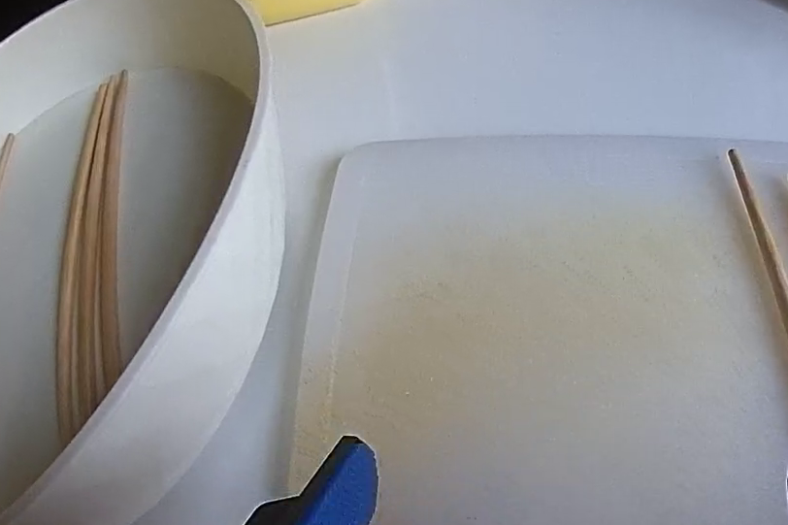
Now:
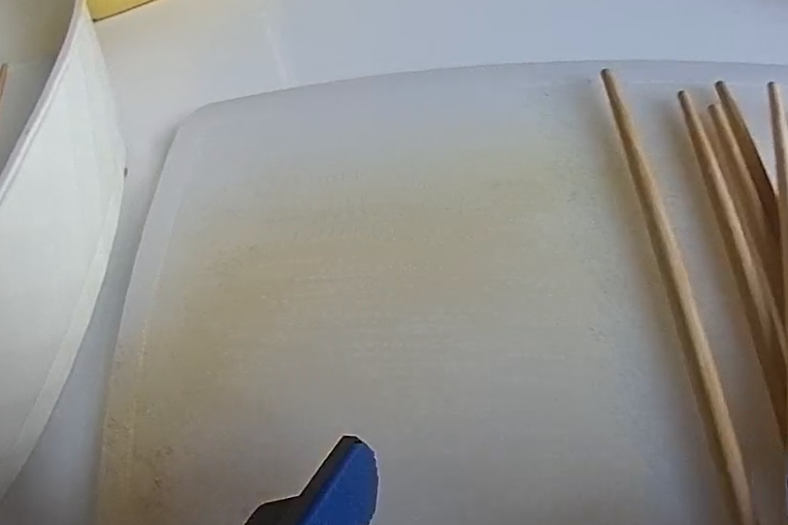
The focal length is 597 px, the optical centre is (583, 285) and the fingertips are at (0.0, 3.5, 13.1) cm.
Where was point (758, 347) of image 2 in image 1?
out of view
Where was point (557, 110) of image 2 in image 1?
[694, 182]
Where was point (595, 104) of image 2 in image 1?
[724, 179]
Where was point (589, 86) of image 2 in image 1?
[718, 163]
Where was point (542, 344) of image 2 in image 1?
[701, 386]
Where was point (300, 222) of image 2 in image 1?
[486, 266]
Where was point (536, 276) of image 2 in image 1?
[692, 327]
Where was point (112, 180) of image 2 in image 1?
[280, 207]
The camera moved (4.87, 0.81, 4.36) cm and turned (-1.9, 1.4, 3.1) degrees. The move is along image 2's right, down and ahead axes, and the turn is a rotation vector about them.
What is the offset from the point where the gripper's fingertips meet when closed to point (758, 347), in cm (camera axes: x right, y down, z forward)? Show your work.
Match in image 1: out of view, so can't triangulate
Estimated depth ≈ 16.6 cm
Right of the camera ≈ 5.0 cm
Down from the camera ≈ 1.8 cm
Offset = (right, down, depth) - fingertips = (5.0, 1.8, 16.6) - (0.0, 3.5, 13.1) = (5.0, -1.7, 3.5) cm
Between the fingers? no
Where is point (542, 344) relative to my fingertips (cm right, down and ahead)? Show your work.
Match in image 1: (701, 386)
Lens distortion: small
Corrected for the turn = (701, 386) rotated by (1.9, -1.4, -3.1) degrees = (690, 359)
Parallax in x = 690 - 542 = 148 px
Pixels from centre = 690 - 583 = 107 px
Depth = (focal length × move right - pixels from centre × move ahead) / parallax = (597 × 4.87 - 107 × 4.36) / 148 = (2907.39 - 466.52) / 148 = 2440.87 / 148 = 16.5 cm
Right of the camera = (x - centre x) × depth / focal length = (542 - 583) × 16.5 / 597 = -1.1 cm
Down from the camera = (y - centre y) × depth / focal length = (344 - 285) × 16.5 / 597 = 1.6 cm
Offset = (right, down, depth) - fingertips = (-1.1, 1.6, 16.5) - (0.0, 3.5, 13.1) = (-1.1, -1.9, 3.4) cm
Between the fingers? no
